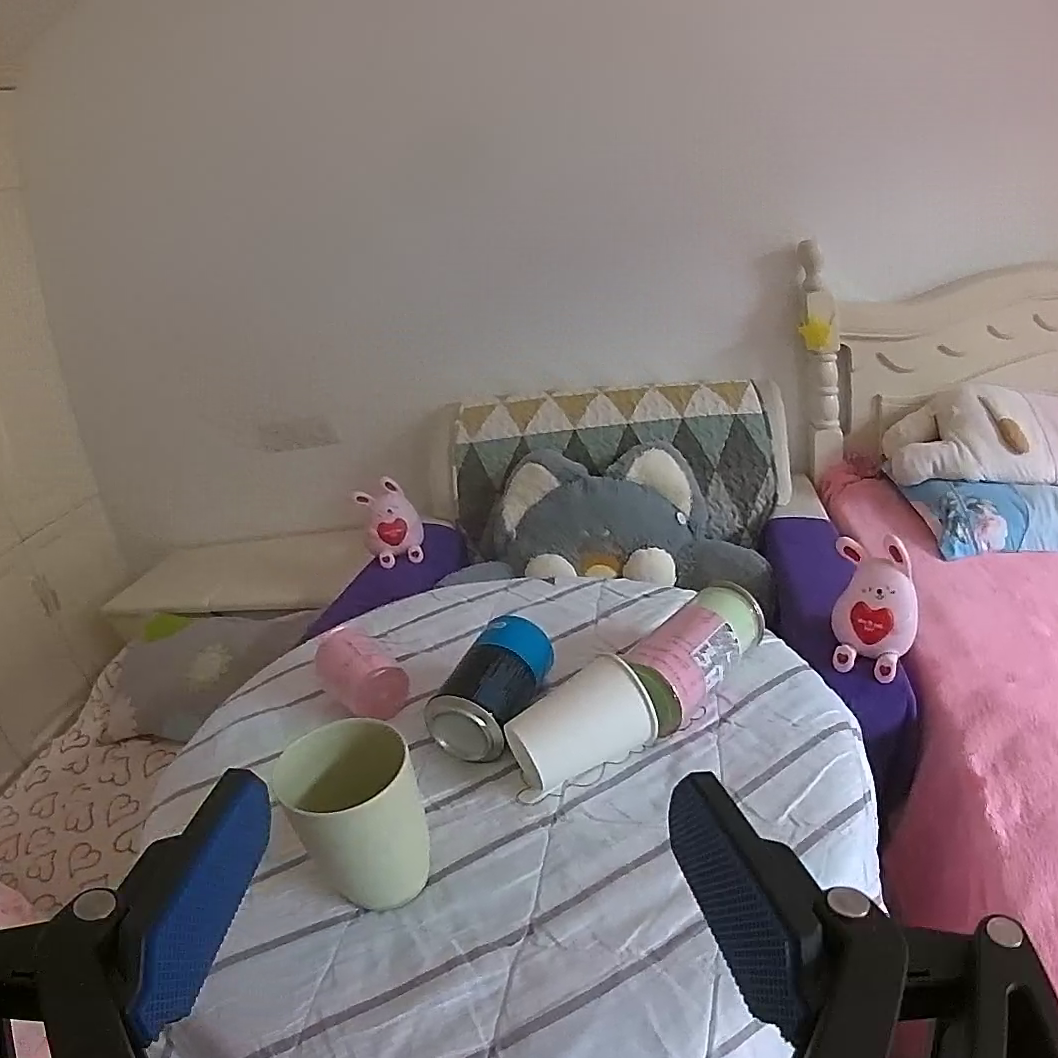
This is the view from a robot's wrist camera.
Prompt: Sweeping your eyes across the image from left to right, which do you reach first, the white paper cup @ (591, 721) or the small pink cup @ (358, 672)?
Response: the small pink cup

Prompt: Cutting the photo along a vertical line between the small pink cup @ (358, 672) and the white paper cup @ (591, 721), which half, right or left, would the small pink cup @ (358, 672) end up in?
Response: left

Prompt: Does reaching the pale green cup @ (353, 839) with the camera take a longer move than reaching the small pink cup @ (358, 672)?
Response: no

